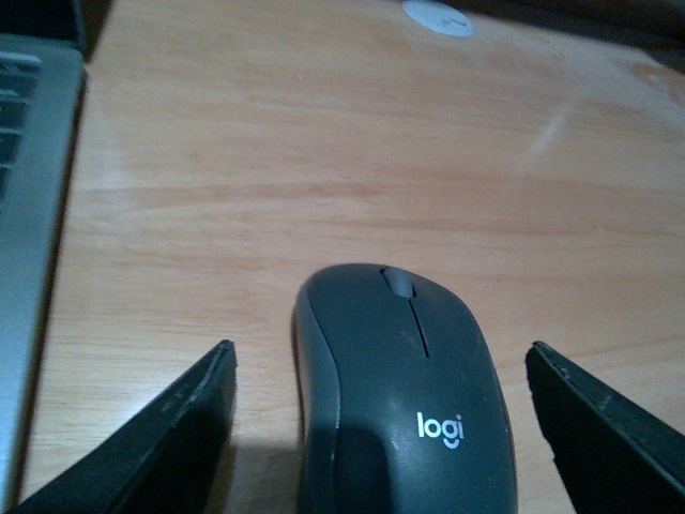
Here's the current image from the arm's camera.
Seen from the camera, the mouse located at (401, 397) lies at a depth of 10.7 centimeters.
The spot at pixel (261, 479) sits 12.6 centimeters from the camera.
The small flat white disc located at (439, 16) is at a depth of 39.4 centimeters.
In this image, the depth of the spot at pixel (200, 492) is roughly 8.3 centimeters.
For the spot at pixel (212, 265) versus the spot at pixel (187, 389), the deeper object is the spot at pixel (212, 265).
